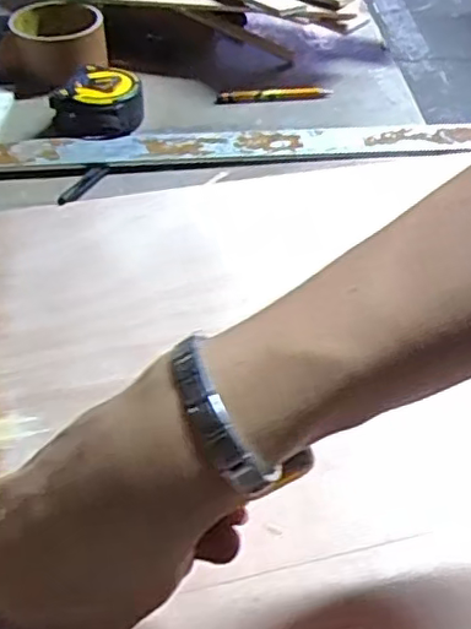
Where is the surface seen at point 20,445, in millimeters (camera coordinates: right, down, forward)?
(-110, 67, 377)

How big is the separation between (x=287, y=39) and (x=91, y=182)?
28.5 centimetres

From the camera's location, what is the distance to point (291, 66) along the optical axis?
676 mm

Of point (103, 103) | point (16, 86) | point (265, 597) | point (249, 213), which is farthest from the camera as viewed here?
point (16, 86)

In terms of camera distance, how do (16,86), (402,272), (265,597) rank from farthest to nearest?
(16,86) > (265,597) > (402,272)

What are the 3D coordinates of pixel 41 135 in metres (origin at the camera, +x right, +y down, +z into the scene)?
(-0.162, -0.149, 0.590)

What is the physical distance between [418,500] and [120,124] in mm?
389

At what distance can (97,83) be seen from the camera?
1.925 ft

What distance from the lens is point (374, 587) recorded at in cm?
32.4

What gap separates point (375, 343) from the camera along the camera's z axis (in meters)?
0.213

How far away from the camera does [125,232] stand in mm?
492

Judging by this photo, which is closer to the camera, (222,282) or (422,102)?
(222,282)

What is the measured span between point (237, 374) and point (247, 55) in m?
0.542

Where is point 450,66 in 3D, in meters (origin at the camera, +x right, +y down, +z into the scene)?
(0.687, -0.790, 2.191)

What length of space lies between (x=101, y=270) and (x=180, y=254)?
0.174 ft

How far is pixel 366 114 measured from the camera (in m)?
0.614

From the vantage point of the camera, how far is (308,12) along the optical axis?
0.620m

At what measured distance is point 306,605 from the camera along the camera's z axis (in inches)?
12.56

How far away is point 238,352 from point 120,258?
0.266 metres

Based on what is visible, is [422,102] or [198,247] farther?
[422,102]

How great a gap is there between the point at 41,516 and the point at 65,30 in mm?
542

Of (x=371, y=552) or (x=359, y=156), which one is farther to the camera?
(x=359, y=156)

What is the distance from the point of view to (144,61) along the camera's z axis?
26.96 inches
